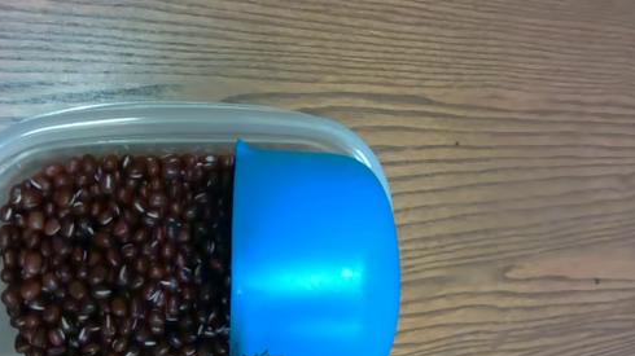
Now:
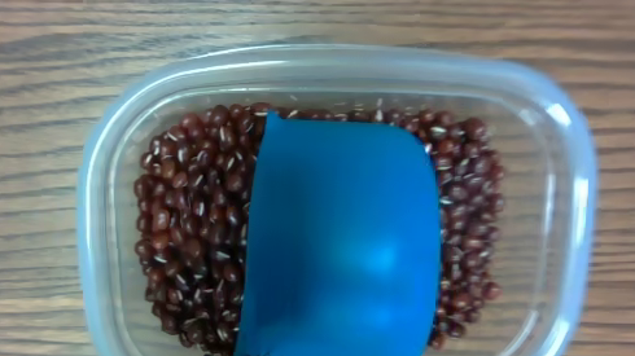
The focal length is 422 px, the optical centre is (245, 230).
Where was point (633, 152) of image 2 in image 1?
[421, 178]
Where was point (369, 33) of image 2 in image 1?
[216, 83]
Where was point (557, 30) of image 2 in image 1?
[361, 85]
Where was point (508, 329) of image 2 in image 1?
hidden
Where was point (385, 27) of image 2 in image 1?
[229, 79]
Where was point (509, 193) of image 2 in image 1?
hidden
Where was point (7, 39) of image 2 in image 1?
out of view
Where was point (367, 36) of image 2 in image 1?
[214, 87]
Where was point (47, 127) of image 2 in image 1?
out of view
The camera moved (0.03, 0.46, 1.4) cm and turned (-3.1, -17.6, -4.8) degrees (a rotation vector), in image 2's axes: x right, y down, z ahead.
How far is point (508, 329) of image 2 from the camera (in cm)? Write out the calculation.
In image 1: hidden, so can't triangulate
Depth ≈ 21.2 cm
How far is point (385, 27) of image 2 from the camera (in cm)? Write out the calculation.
In image 1: (229, 79)
Lens distortion: small
Corrected for the turn = (229, 79) rotated by (3.1, 17.6, 4.8) degrees = (377, 50)
Disparity in y = 50 − 27 = 23 px
Pixels from centre = 50 − 230 = -180 px
Depth = (focal length × move down − pixels from centre × move ahead) ÷ disparity = (422 × 0.46 − (-180) × 1.4) ÷ 23 = (194.12 − (-252)) ÷ 23 = 446.12 ÷ 23 = 19.4 cm
